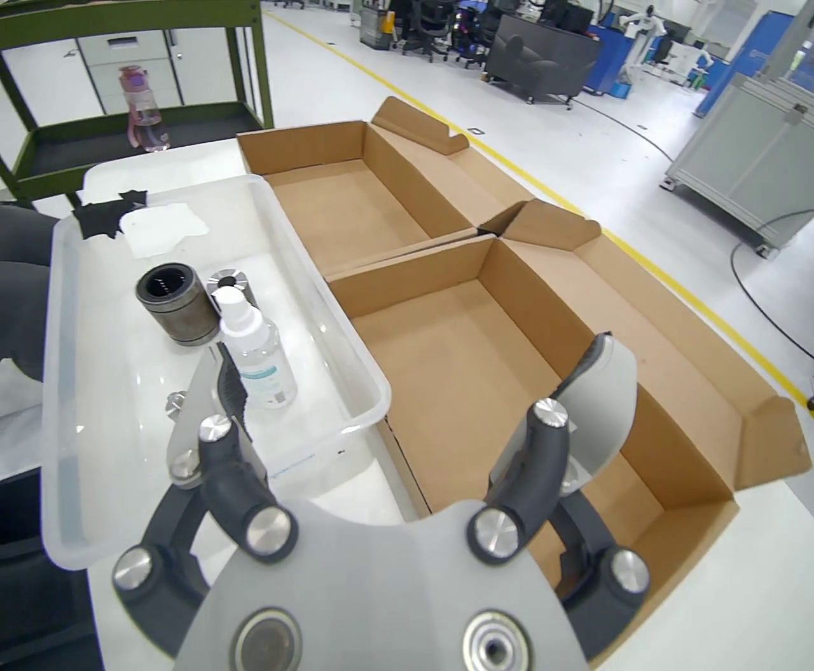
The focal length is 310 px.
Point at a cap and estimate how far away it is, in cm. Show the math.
Pixel: (244, 327)
Edge pixels: (227, 286), (253, 349)
Apparent size = sqrt((253 - 227)**2 + (349 - 286)**2) = 68 px
True size ~ 4.5 cm
Distance from the camera = focal length * true size / apparent size = 310 * 4.5 / 68 = 20.5 cm
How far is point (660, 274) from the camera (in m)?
1.52
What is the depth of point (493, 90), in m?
3.14
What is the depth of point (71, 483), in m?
0.23
